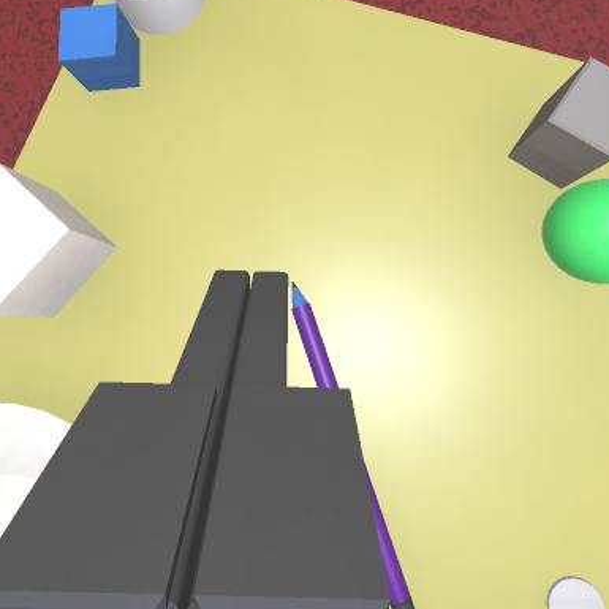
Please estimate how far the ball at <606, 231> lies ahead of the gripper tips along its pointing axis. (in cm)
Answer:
3.4 centimetres.
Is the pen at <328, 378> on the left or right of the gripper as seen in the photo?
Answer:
It's right for the pen at <328, 378>.
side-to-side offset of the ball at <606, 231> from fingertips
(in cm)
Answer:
That's 12.7 centimetres to the right.
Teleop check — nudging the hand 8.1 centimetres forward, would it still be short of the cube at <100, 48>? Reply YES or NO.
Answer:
YES
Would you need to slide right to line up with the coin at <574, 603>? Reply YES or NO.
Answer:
YES
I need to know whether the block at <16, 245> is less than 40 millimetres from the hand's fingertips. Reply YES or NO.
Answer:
NO
